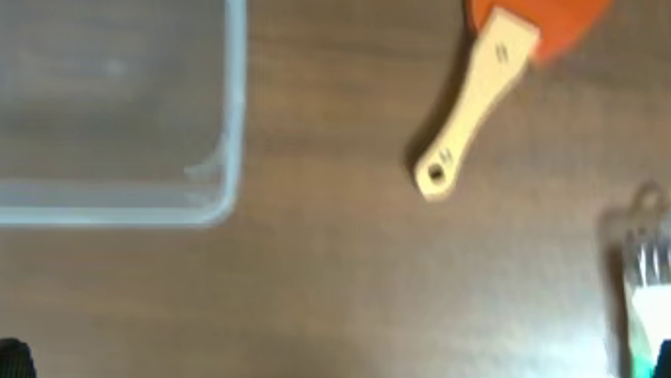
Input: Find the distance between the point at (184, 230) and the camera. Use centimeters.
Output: 43.7 centimeters from the camera.
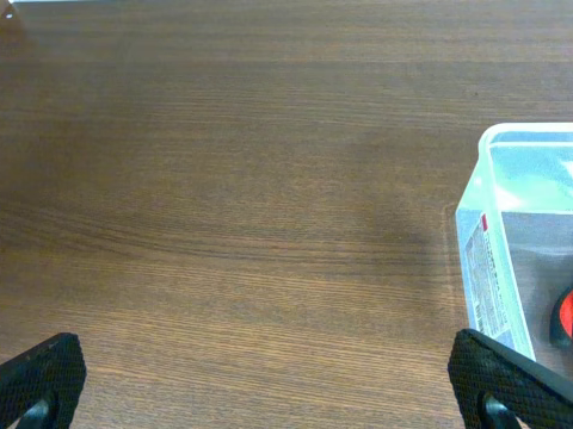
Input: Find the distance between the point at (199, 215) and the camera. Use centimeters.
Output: 37.5 centimeters from the camera.
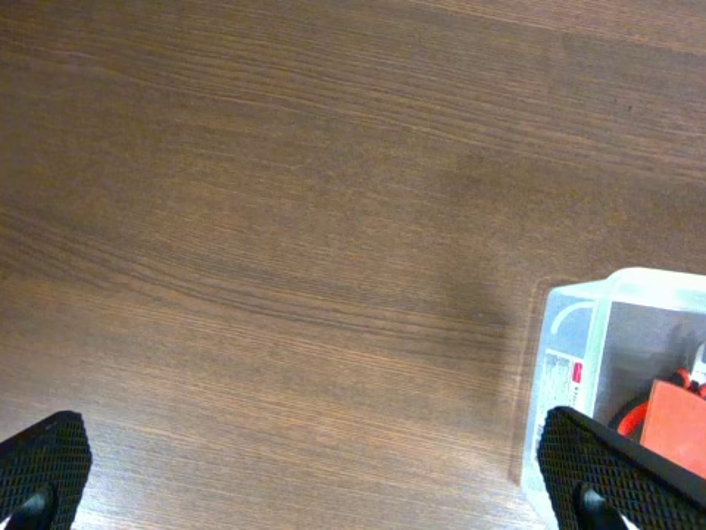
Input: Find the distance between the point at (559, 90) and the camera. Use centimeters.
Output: 39.2 centimeters from the camera.
